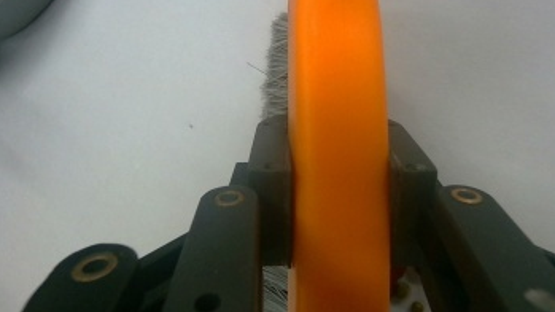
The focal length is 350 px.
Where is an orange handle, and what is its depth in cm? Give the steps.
Location: (337, 290)
Edge pixels: (291, 148), (387, 148)
Size in the image = 387 - 291 = 96 px
Real size ≈ 2.1 cm
Depth = focal length · real size / size in the image = 350 · 2.1 / 96 = 7.7 cm
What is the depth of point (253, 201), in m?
0.071
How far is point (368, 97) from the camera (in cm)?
7.6
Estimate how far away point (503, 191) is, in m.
0.108
